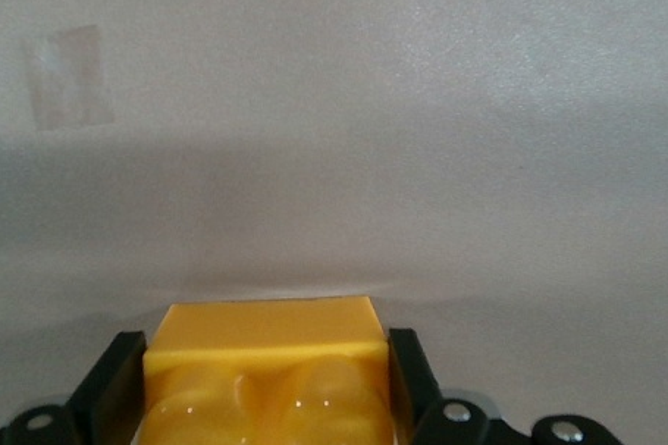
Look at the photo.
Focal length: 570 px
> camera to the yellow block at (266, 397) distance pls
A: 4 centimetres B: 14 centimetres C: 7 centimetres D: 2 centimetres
B
